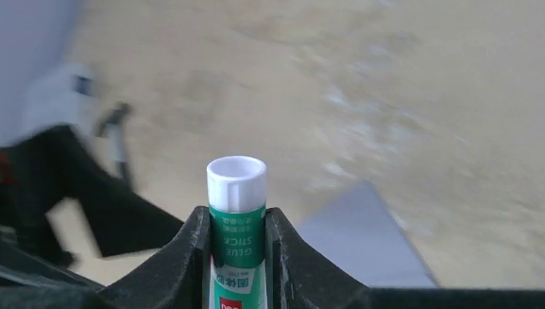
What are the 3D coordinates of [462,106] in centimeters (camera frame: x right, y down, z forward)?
(15.5, -3.9, 34.8)

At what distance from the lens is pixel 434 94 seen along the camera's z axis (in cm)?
36.3

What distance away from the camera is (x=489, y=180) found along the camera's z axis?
0.32 meters

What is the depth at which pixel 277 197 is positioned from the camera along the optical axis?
0.41 meters

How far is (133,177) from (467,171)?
15.40 inches

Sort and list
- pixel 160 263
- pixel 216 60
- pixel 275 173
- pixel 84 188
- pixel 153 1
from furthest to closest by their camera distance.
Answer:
1. pixel 153 1
2. pixel 216 60
3. pixel 275 173
4. pixel 84 188
5. pixel 160 263

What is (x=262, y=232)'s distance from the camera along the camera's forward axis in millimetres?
139

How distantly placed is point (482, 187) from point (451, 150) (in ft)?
0.12

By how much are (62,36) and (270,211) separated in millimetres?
752

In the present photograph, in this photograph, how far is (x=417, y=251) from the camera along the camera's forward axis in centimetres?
33.4

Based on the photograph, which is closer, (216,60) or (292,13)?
(292,13)

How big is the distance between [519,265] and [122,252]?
0.28 metres

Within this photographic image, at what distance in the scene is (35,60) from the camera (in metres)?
0.71

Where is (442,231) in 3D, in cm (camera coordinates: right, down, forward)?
(13.3, 6.0, 32.9)

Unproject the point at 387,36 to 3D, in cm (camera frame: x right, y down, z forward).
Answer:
(10.8, -11.1, 40.0)

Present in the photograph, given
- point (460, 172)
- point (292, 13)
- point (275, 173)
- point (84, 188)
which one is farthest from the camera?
point (292, 13)

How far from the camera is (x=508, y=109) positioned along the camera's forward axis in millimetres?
330

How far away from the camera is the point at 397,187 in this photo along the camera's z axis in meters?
0.36

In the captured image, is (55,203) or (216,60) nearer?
(55,203)

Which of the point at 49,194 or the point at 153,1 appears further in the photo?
the point at 153,1

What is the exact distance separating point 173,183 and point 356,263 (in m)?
0.24

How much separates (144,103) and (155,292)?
1.694 ft

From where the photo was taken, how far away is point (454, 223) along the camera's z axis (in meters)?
0.33
